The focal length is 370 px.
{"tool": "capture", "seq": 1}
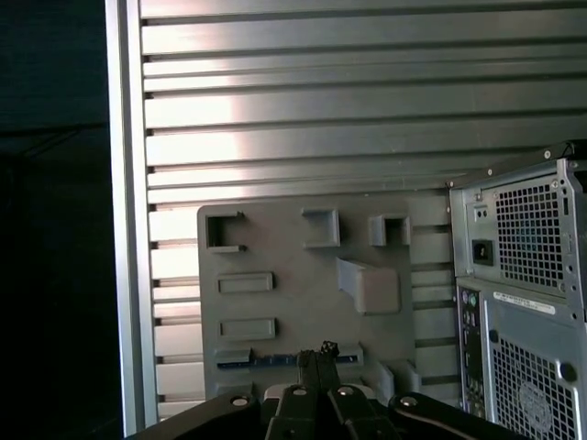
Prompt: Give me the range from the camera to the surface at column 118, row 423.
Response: About 1.184 m.

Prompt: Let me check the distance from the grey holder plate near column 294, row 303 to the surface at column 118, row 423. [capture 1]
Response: About 1.146 m.

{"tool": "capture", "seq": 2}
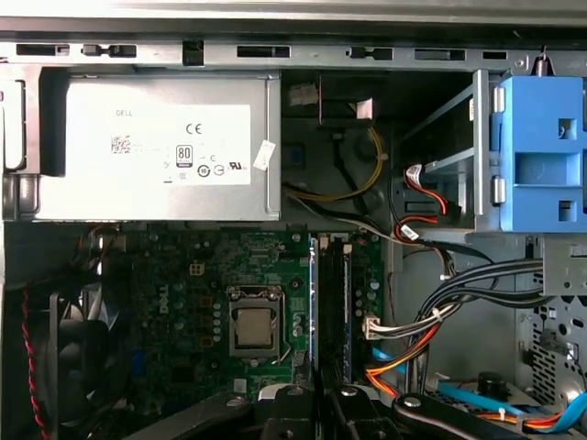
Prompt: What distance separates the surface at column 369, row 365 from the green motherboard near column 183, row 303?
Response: About 0.175 m.

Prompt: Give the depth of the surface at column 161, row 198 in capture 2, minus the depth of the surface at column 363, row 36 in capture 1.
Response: -0.197 m.

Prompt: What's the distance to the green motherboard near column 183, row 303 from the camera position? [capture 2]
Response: About 0.335 m.

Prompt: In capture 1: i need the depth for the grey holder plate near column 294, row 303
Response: About 0.373 m.

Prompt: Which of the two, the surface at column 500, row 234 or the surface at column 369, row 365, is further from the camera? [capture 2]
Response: The surface at column 369, row 365.

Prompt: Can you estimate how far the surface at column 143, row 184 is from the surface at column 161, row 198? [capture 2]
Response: About 0.012 m.

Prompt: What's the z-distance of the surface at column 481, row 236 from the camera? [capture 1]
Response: About 0.345 m.

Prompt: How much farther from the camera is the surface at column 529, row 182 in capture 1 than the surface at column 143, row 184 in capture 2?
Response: 0.080 m.

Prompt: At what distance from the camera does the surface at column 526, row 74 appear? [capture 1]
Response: About 0.392 m.

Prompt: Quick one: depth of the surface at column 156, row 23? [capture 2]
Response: About 0.178 m.

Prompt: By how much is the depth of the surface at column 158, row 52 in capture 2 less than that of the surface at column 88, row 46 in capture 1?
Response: 1.051 m.

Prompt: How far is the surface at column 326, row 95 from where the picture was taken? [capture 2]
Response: About 0.197 m.

